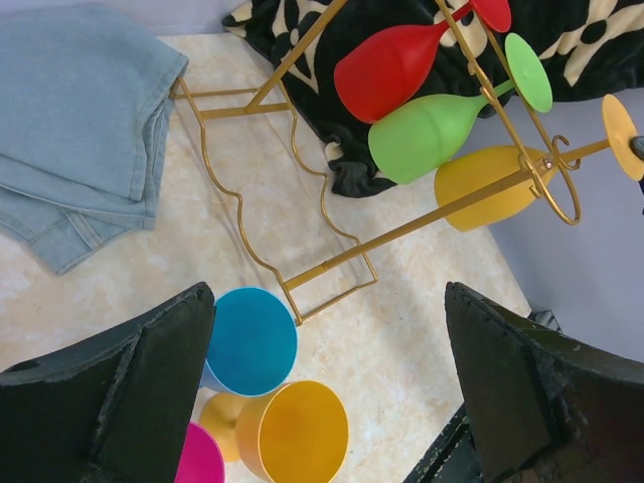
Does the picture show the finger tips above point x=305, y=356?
yes
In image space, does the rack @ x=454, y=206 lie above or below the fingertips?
above
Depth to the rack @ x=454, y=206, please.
approximately 366 millimeters
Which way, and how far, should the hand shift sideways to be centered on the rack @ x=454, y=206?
right 116 millimeters
